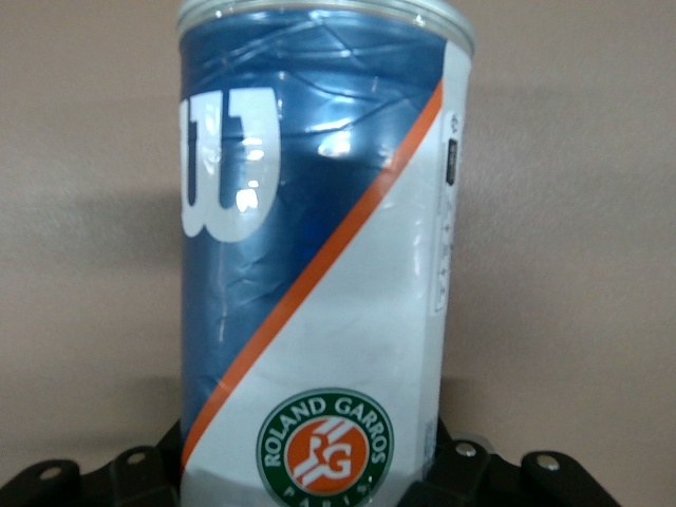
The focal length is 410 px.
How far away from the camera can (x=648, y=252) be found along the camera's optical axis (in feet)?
0.483

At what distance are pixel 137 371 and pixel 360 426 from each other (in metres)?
0.120

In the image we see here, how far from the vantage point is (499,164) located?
0.147m

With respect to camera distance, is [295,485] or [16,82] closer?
[295,485]

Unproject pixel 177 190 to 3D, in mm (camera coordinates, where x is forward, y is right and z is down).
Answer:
(156, -62, -25)

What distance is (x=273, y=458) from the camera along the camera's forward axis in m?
0.084

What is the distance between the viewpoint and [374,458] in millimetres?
86

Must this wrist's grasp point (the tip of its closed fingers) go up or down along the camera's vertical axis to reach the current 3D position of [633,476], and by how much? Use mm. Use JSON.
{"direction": "down", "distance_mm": 26}

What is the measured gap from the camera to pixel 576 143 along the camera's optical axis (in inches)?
5.68

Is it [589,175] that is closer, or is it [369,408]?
[369,408]

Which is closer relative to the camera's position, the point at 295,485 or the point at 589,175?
the point at 295,485

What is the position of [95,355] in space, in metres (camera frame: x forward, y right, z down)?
(0.166, -0.100, 0.041)

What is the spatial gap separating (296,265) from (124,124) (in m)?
0.118

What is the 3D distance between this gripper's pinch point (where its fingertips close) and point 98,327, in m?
0.092

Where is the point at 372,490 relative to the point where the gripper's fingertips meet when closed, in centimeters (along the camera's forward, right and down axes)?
(-7.7, 1.8, -0.9)

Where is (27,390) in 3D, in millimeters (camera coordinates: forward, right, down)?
(170, -131, 57)

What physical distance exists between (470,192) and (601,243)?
0.051 metres

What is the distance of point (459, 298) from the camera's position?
154 mm

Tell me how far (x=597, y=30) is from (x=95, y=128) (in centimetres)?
18.5

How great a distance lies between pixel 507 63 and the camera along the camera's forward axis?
0.143m

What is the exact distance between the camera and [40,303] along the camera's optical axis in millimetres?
165

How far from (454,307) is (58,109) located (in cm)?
16.9

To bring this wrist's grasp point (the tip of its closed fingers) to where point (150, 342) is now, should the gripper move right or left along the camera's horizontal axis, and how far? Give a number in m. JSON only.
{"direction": "left", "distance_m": 0.066}

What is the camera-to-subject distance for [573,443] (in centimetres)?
15.7
